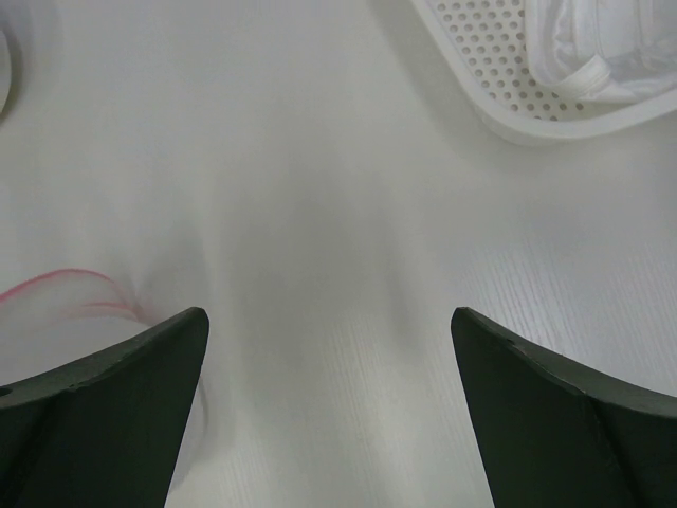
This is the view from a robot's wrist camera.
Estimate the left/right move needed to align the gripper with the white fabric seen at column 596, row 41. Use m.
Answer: right: 0.200 metres
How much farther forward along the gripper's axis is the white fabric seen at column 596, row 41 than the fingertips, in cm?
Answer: about 24.4 centimetres
